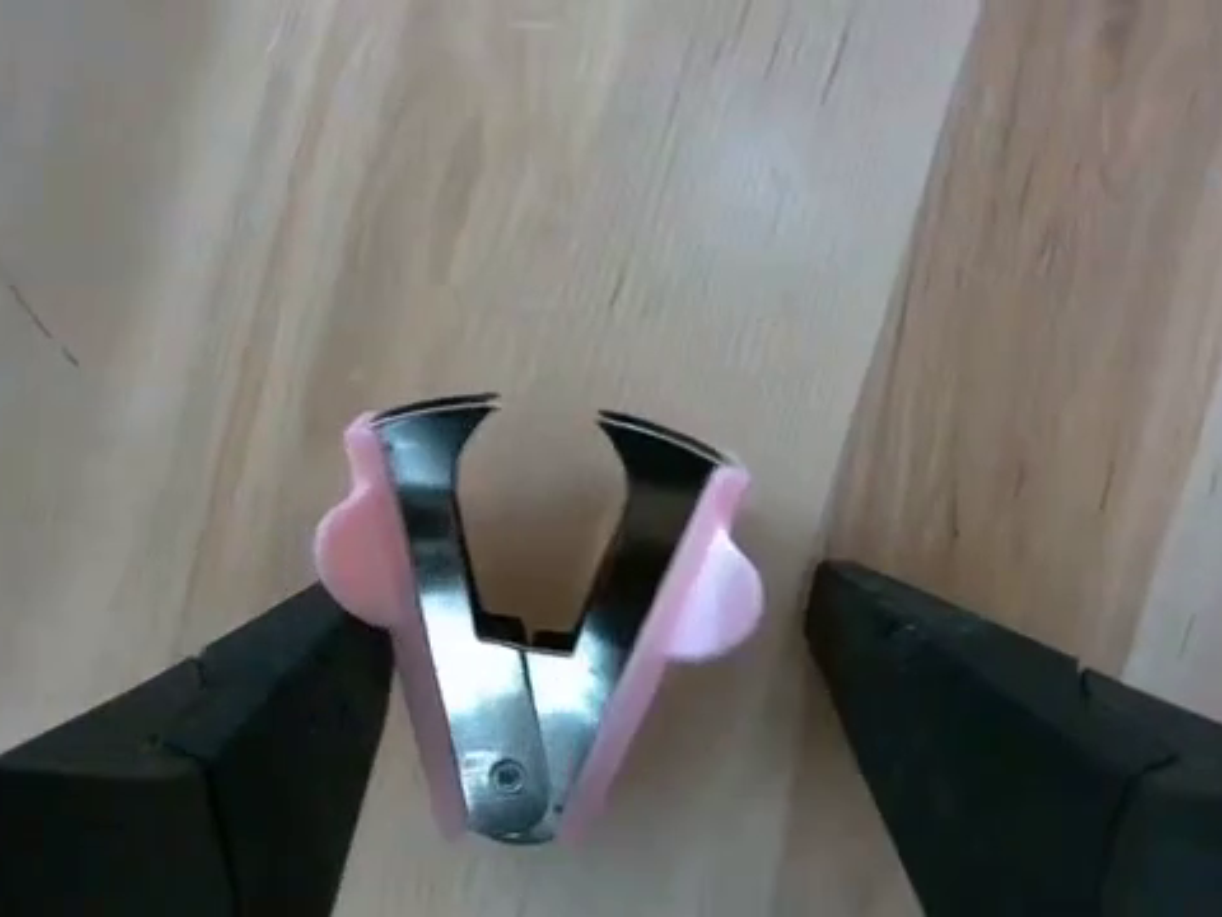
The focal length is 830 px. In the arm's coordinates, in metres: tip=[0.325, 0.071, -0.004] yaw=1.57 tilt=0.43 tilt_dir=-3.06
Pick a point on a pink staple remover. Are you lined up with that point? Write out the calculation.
Pink staple remover: at (523, 704)
Where the gripper would land: (615, 613)
Gap right in the picture ≈ -0.010 m
Gap up in the picture ≈ -0.006 m
Picture right, in the arm's axes = (cos(yaw), sin(yaw)) = (cos(1.57), sin(1.57)) = (0.001, 1.000)
Picture up, in the arm's axes = (-sin(yaw), cos(yaw)) = (-1.000, 0.001)
Move = gap right × picture right + gap up × picture up = -0.010 × (0.001, 1.000) + (-0.006) × (-1.000, 0.001) = (0.006, -0.010) m
New position = tip + move = (0.325, 0.071) + (0.006, -0.010) = (0.331, 0.061) m
Distance to move = √(0.006² + (-0.010)²) = 0.012 m
Lined up (within 0.02 m)? 0.012 < 0.02, so yes
